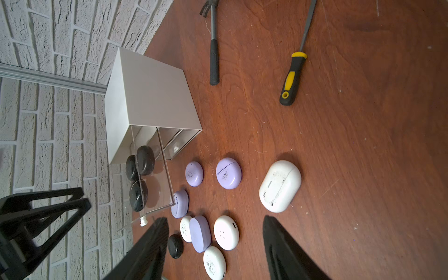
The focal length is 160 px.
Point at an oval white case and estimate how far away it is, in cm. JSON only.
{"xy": [279, 186], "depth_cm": 19.2}
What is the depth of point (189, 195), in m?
0.366
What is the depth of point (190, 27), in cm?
37.7
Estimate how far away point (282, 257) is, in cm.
6.3
